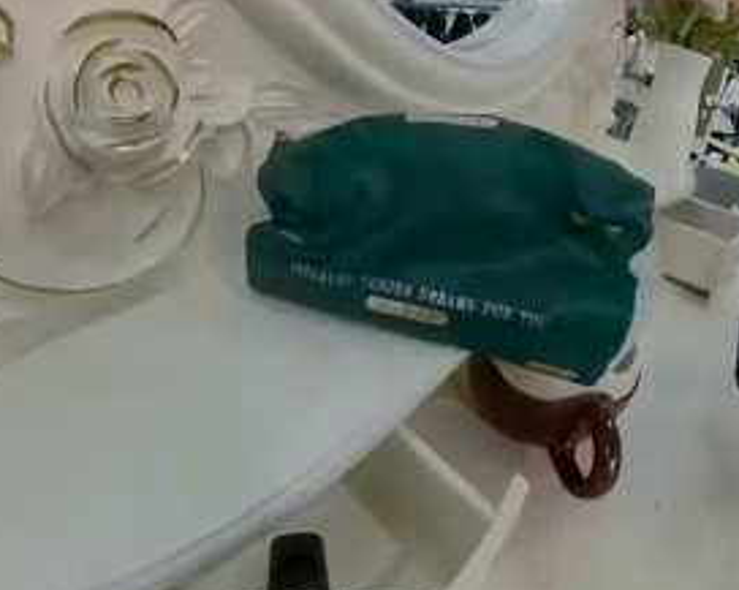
**Give the depth of the surface at (x=484, y=248) relative to the camera. Reply in plain English.**
In camera coordinates, the surface at (x=484, y=248) has a depth of 152 millimeters.

**Estimate the real-world distance between the surface at (x=175, y=471) and the surface at (x=525, y=232). Reply in plain English.**
The surface at (x=175, y=471) and the surface at (x=525, y=232) sit about 146 millimeters from each other.

**How far is the surface at (x=509, y=425) from me, looking through this camera? Reply in plain English.**
The surface at (x=509, y=425) has a depth from the camera of 230 millimeters.

**i need the depth for the surface at (x=77, y=172)
Reply in plain English.**
Along the camera's viewing axis, the surface at (x=77, y=172) is 138 millimeters out.

**How far away does the surface at (x=215, y=199) sit from the point where this was shot? Reply in plain English.**
The camera is separated from the surface at (x=215, y=199) by 199 millimeters.

